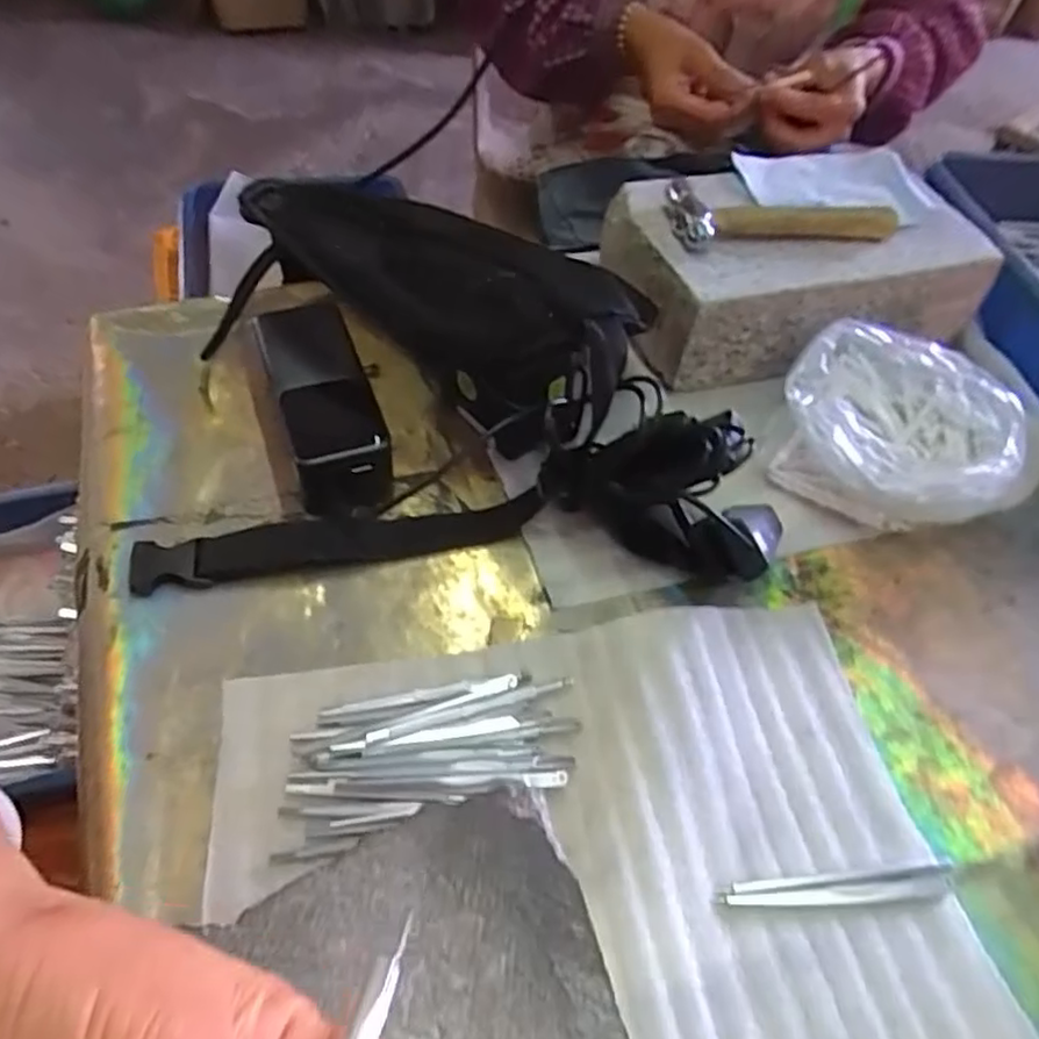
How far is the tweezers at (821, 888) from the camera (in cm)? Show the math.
Edges: (718, 902), (953, 879)
Real size across the line of sight ~ 10.4 cm
Apparent size = sqrt((953 - 718)**2 + (902 - 879)**2) = 236 px
Focal length ~ 740 px
Distance from the camera = focal length * real size / apparent size = 740 * 10.4 / 236 = 32.6 cm
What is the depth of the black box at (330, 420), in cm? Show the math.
Edges: (296, 306), (360, 509)
Real size across the line of sight ~ 12.7 cm
Apparent size = sqrt((360 - 296)**2 + (509 - 306)**2) = 213 px
Distance from the camera = focal length * real size / apparent size = 740 * 12.7 / 213 = 44.1 cm
